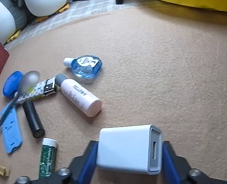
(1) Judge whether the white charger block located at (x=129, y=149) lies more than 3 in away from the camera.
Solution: Yes
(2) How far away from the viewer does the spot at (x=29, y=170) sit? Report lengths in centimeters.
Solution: 13 cm
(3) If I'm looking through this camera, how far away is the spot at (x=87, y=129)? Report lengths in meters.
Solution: 0.14 m
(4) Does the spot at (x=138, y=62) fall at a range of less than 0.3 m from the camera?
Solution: Yes
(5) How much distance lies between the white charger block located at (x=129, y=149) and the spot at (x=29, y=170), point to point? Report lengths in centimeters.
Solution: 13 cm
